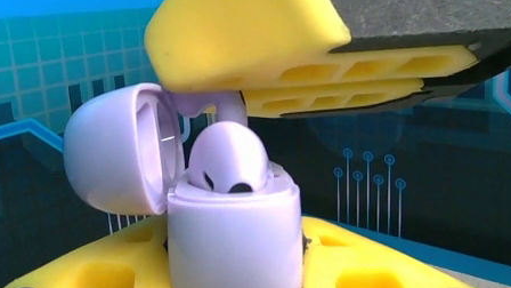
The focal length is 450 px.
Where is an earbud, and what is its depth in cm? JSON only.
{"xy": [228, 158], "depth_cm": 6.8}
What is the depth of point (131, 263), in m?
0.07
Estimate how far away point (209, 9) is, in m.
0.08
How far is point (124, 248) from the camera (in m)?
0.08
